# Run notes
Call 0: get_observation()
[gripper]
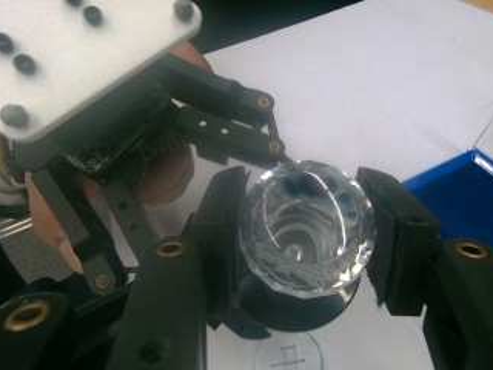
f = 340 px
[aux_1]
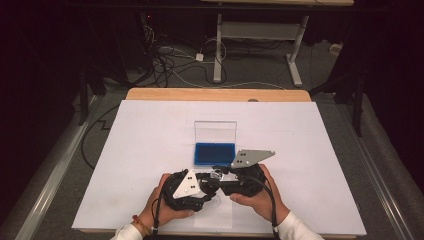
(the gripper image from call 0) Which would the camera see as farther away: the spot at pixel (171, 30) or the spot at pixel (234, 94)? The spot at pixel (234, 94).
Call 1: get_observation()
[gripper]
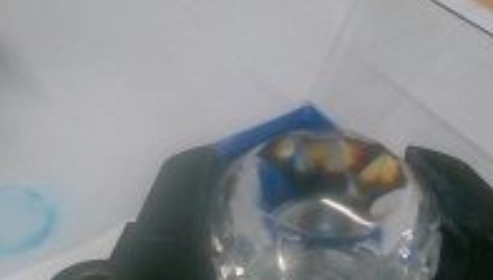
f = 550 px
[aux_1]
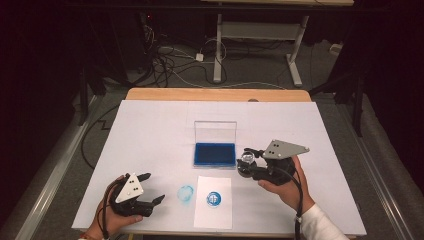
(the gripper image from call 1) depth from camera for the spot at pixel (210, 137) 31.9 cm.
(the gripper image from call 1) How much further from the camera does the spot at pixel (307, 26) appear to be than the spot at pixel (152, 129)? 9.2 cm.
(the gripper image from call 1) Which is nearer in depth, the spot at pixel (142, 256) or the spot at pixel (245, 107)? The spot at pixel (142, 256).
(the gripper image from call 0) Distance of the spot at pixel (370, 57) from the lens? 37.8 cm.
